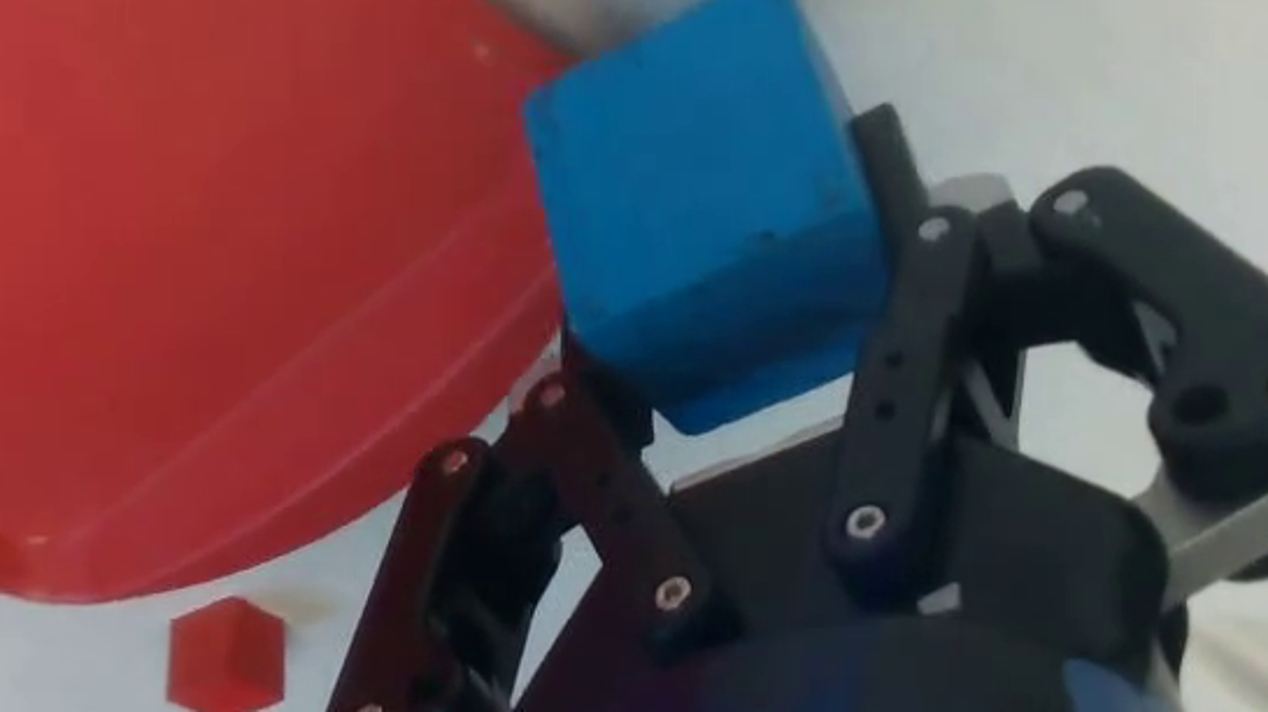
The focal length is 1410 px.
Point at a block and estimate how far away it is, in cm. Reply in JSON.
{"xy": [226, 661], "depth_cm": 47.0}
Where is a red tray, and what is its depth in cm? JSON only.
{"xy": [175, 222], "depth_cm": 33.0}
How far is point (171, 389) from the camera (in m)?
0.379
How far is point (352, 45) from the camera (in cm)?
29.3
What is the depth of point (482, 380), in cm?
34.8
